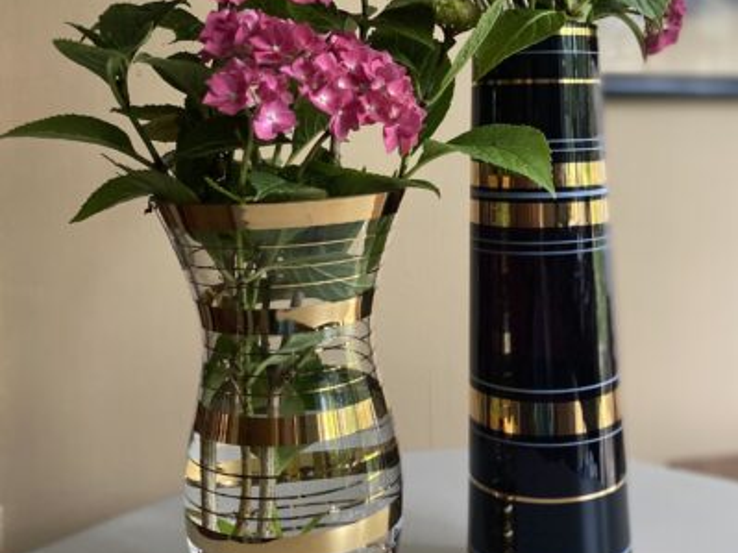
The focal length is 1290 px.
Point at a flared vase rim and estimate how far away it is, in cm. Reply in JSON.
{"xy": [282, 211], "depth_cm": 57.4}
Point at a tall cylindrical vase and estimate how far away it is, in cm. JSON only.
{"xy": [546, 357], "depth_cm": 67.8}
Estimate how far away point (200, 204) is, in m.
0.579
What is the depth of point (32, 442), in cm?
93.5
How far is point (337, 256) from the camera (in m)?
0.600
